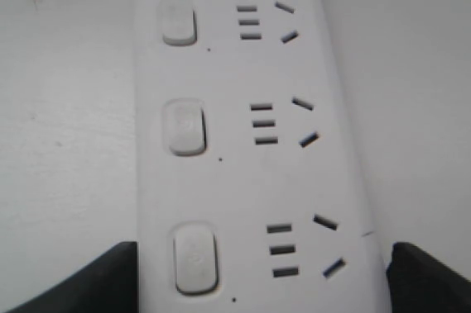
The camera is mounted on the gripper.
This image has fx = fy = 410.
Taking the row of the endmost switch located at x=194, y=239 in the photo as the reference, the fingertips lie below it.
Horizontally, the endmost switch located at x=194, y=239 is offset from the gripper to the left.
